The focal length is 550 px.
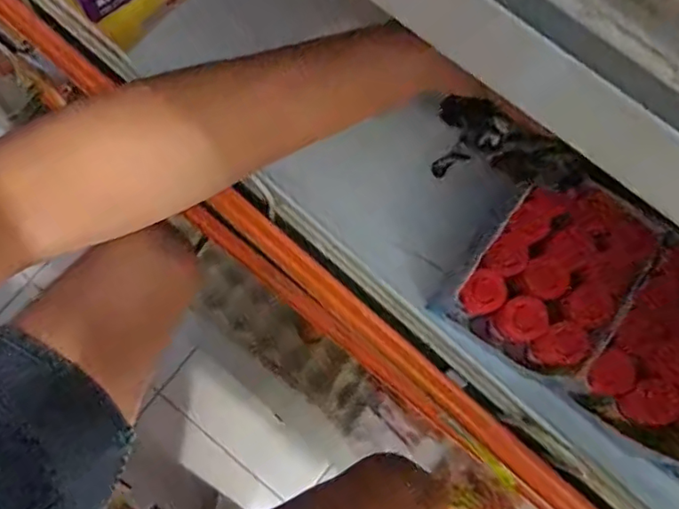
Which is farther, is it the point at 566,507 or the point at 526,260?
the point at 566,507

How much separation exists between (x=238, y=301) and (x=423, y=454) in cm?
34.4

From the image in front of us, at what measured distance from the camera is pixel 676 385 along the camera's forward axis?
32.8 centimetres

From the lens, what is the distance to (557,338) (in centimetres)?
32.8

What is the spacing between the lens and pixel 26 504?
394 millimetres

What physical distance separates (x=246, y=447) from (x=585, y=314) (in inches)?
27.20

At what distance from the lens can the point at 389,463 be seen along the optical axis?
53.8 cm

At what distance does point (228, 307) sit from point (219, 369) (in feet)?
0.595

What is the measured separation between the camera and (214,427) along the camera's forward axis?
900mm

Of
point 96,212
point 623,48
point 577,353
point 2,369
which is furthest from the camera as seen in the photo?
point 2,369

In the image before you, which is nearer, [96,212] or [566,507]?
[96,212]

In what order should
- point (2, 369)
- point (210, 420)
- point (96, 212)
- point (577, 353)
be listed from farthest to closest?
point (210, 420), point (2, 369), point (577, 353), point (96, 212)

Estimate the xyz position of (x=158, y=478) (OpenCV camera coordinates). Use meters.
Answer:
(-0.297, 0.364, 0.861)

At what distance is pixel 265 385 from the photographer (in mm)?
924

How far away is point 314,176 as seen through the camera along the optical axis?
0.393 m

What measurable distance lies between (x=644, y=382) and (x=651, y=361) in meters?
0.012

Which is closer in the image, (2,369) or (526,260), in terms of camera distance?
(526,260)

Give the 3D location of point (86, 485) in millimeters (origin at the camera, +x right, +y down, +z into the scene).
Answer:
(-215, 195, 439)

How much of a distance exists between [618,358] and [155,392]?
759 mm

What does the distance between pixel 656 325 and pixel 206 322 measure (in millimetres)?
723

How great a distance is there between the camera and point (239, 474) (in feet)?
2.854

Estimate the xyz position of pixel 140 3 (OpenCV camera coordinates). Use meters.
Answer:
(-0.138, -0.172, 0.367)

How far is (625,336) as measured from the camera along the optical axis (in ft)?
1.086
